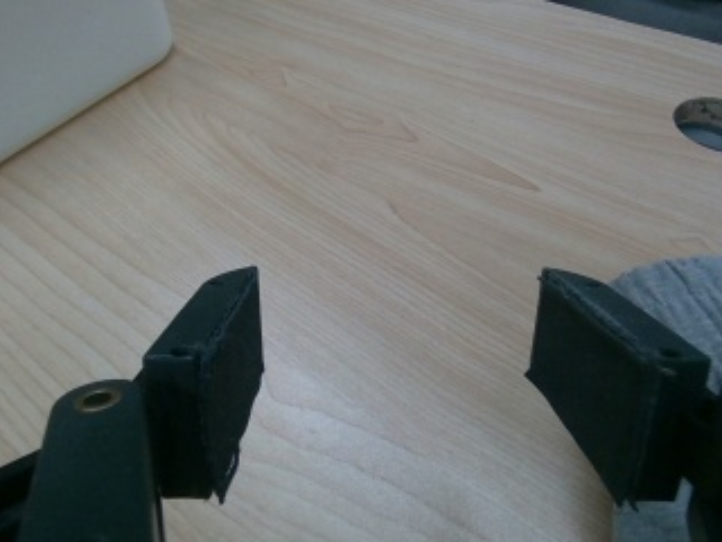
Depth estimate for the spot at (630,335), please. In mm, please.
74 millimeters.
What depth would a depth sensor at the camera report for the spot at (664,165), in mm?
255 millimeters.
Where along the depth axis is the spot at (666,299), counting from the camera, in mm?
163 millimeters.
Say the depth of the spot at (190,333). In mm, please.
75 millimeters.
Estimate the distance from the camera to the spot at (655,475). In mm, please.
71 millimeters.
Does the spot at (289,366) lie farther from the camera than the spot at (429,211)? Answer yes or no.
No.
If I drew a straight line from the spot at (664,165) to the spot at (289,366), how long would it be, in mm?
216 millimeters.
